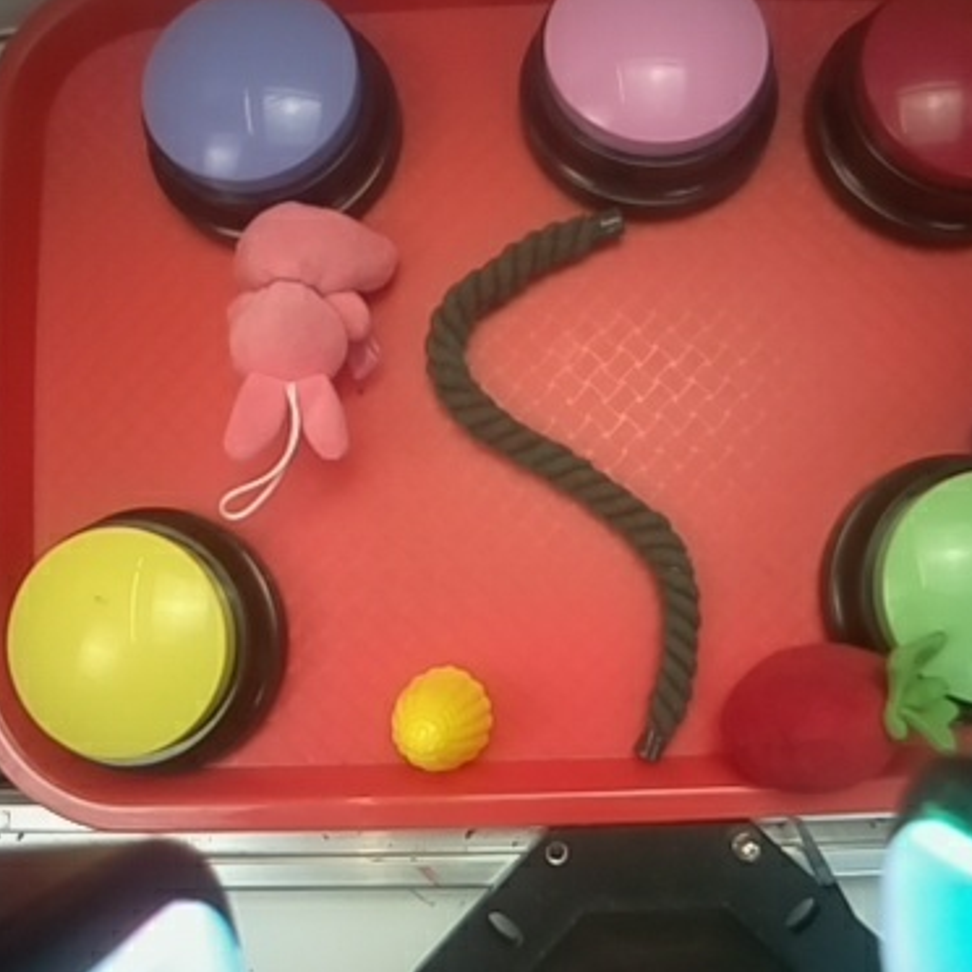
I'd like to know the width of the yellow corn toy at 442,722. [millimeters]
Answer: roughly 32 mm
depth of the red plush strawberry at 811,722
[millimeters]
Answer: I'd say 244 mm.
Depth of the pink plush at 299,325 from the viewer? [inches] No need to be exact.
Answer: Roughly 10 in from the viewpoint.
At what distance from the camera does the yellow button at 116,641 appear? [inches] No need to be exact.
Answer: Looks like 10 in.
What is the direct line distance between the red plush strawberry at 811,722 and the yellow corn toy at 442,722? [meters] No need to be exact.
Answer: About 0.11 m apart.
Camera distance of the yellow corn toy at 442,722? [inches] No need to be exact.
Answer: Roughly 10 in from the viewpoint.
